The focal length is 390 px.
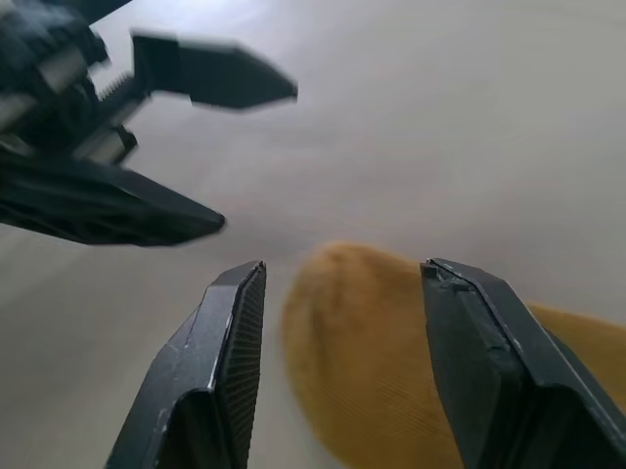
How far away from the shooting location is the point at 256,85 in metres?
0.161

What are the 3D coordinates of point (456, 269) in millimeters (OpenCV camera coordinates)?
(33, 8, 86)

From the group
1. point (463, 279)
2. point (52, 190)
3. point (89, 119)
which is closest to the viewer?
point (463, 279)

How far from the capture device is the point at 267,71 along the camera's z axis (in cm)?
15.6

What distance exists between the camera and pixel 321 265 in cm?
16.0

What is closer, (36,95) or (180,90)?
(36,95)

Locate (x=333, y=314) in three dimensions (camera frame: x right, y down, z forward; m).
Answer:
(0.009, 0.030, 0.146)

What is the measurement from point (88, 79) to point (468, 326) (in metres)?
0.157

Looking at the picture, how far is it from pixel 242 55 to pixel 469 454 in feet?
0.493

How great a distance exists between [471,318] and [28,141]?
0.492ft

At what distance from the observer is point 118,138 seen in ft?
0.547

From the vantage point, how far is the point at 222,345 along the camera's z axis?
0.064 m

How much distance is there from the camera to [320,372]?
0.431 ft

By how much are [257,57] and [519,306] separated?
13.4 centimetres

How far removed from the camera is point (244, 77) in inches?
6.29

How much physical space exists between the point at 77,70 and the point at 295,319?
12.2 cm

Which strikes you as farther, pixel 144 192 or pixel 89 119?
pixel 89 119

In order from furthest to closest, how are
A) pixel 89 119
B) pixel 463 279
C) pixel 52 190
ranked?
1. pixel 89 119
2. pixel 52 190
3. pixel 463 279

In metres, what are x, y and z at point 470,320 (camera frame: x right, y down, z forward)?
(0.029, 0.015, 0.068)

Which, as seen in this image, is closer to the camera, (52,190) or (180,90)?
(52,190)

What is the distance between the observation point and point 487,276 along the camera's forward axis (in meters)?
0.080

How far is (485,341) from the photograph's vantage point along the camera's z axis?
0.208 feet
